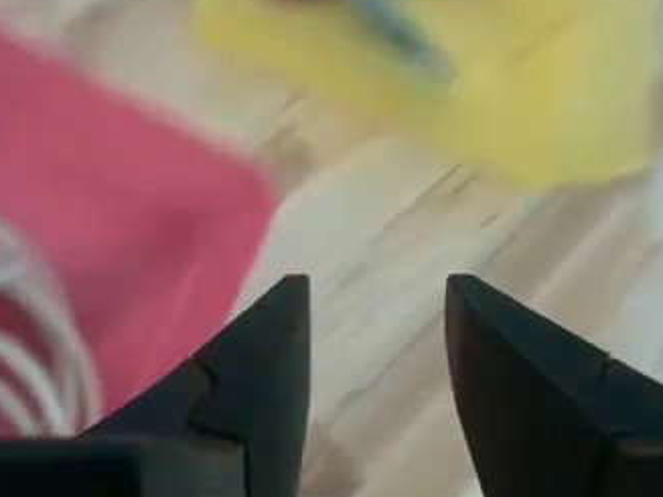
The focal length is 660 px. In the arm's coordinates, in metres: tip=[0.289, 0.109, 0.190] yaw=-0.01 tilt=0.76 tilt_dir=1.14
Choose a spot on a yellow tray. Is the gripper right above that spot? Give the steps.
Yellow tray: pixel (542, 27)
Going straight down, the gripper lands at: (179, 381)
Offset right in the image ≈ 0.224 m
Offset up in the image ≈ 0.233 m
Image right, in the arm's axes = (cos(yaw), sin(yaw)) = (cos(-0.01), sin(-0.01)) = (1.000, -0.010)
Image up, in the arm's axes = (-sin(yaw), cos(yaw)) = (0.010, 1.000)
Move = offset right × image right + offset up × image up = 0.224 × (1.000, -0.010) + 0.233 × (0.010, 1.000) = (0.226, 0.231) m
Target = tip + move = (0.289, 0.109) + (0.226, 0.231) = (0.515, 0.340) m
Distance to move = √(0.226² + 0.231²) = 0.323 m
Lined up (within 0.02 m)? 0.323 ≥ 0.02, so no
